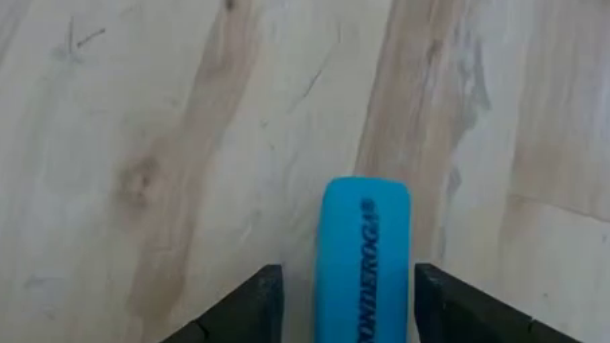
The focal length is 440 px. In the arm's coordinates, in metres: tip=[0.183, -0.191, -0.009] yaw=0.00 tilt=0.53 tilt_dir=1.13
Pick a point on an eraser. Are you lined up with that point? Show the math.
Eraser: pixel (364, 218)
Going straight down, the gripper lands at: (344, 280)
Gap right in the picture ≈ 0.003 m
Gap up in the picture ≈ 0.015 m
Picture right, in the arm's axes = (cos(yaw), sin(yaw)) = (cos(0.00), sin(0.00)) = (1.000, 0.000)
Picture up, in the arm's axes = (-sin(yaw), cos(yaw)) = (0.000, 1.000)
Move = gap right × picture right + gap up × picture up = 0.003 × (1.000, 0.000) + 0.015 × (0.000, 1.000) = (0.003, 0.015) m
Target = tip + move = (0.183, -0.191) + (0.003, 0.015) = (0.186, -0.176) m
Length of the move = √(0.003² + 0.015²) = 0.015 m
Lined up (within 0.02 m)? 0.015 < 0.02, so yes
